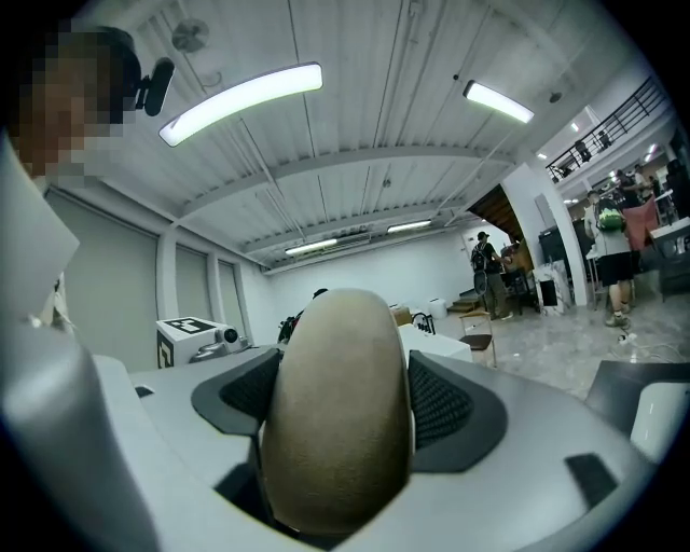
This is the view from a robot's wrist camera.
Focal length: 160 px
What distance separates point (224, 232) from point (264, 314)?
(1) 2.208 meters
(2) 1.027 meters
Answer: 1
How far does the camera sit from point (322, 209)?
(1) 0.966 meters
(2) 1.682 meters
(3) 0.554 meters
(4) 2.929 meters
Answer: 4
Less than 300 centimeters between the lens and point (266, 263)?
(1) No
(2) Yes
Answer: 1
